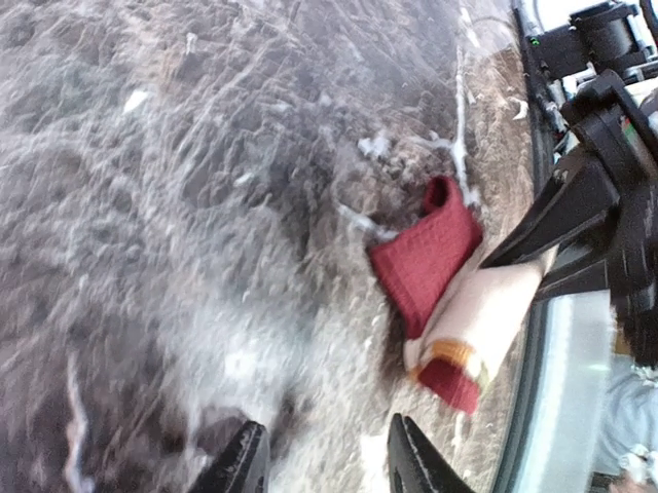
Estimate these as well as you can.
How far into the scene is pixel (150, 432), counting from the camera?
The depth is 0.078 meters.

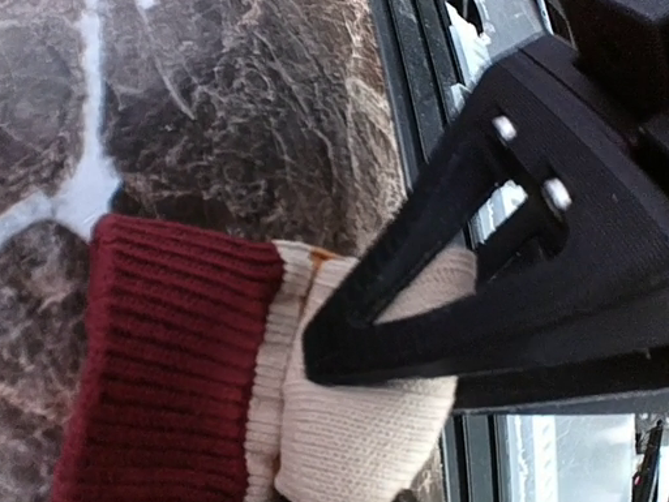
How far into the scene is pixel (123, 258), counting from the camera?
The depth is 0.078 meters.

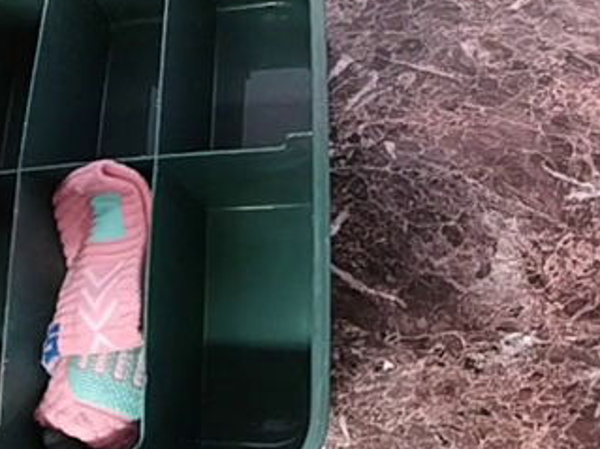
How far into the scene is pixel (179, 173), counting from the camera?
The depth is 0.241 meters.

